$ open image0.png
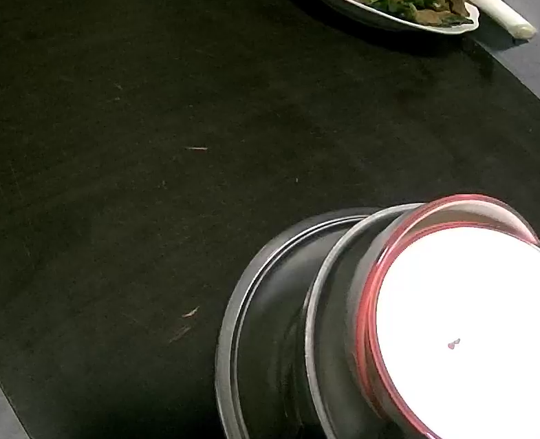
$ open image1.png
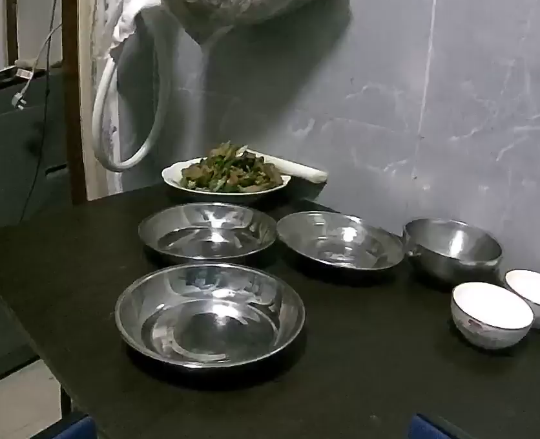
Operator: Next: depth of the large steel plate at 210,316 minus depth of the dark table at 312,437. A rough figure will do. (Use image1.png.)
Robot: The gap is 12 cm.
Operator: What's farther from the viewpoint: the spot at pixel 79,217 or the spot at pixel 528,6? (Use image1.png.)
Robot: The spot at pixel 79,217 is deeper.
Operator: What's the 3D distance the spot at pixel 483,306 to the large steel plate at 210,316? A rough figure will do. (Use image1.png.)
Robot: Somewhere around 28 cm.
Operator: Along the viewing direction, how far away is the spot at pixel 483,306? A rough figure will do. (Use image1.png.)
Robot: That's 46 cm.
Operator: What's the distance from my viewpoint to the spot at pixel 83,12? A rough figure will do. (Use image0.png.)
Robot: Roughly 33 cm.
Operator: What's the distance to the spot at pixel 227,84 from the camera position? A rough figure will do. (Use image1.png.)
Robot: Roughly 86 cm.
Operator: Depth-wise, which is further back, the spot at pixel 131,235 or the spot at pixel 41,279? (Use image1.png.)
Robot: I think the spot at pixel 131,235.
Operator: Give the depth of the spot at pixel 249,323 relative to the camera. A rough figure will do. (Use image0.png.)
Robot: It's about 19 cm away.
